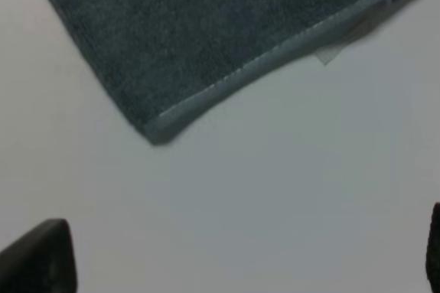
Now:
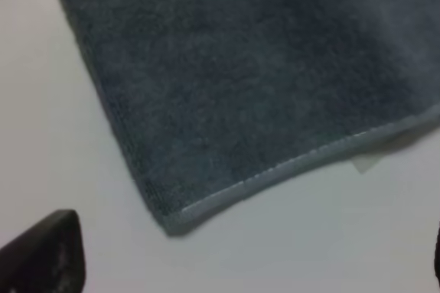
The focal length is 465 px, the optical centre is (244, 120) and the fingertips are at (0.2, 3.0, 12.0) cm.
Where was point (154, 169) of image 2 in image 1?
[126, 81]
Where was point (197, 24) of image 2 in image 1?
out of view
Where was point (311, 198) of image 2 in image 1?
[281, 95]
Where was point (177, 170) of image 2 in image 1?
[148, 80]
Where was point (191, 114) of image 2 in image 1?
[154, 27]
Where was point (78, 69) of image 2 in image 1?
out of view
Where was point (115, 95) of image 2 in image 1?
[76, 17]
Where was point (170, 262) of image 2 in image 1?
[157, 167]
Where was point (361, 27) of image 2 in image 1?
out of view
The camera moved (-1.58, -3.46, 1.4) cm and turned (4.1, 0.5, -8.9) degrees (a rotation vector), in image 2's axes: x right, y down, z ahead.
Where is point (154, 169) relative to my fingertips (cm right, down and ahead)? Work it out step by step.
Match in image 1: (126, 81)
Lens distortion: small
With the camera's turn undone = (126, 81) rotated by (-4.1, -0.5, 8.9) degrees = (127, 96)
Disparity in y = 96 − 169 = -73 px
Pixels from centre = 96 − 120 = -24 px
Depth = (focal length × move down − pixels from centre × move ahead) ÷ disparity = (465 × (-3.46) − (-24) × 1.4) ÷ (-73) = (-1608.9 − (-33.6)) ÷ (-73) = -1575.3 ÷ (-73) = 21.6 cm
Right of the camera = (x − centre x) × depth ÷ focal length = (154 − 244) × 21.6 ÷ 465 = -4.2 cm
Down from the camera = (y − centre y) × depth ÷ focal length = (169 − 120) × 21.6 ÷ 465 = 2.3 cm
From the fingertips = (right, down, depth) − fingertips = (-4.2, 2.3, 21.6) − (0.2, 3.0, 12.0) = (-4.4, -0.7, 9.6) cm
Would closing now pinch that exact spot? no
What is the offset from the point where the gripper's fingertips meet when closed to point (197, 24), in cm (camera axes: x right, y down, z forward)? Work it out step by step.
Match in image 1: out of view, so can't triangulate
Estimated depth ≈ 23.4 cm
Right of the camera = (x − centre x) × depth ÷ focal length = (197 − 244) × 23.4 ÷ 465 = -2.4 cm
Down from the camera = (y − centre y) × depth ÷ focal length = (24 − 120) × 23.4 ÷ 465 = -4.8 cm
From the fingertips = (right, down, depth) − fingertips = (-2.4, -4.8, 23.4) − (0.2, 3.0, 12.0) = (-2.6, -7.8, 11.4) cm
Would closing now pinch that exact spot? no
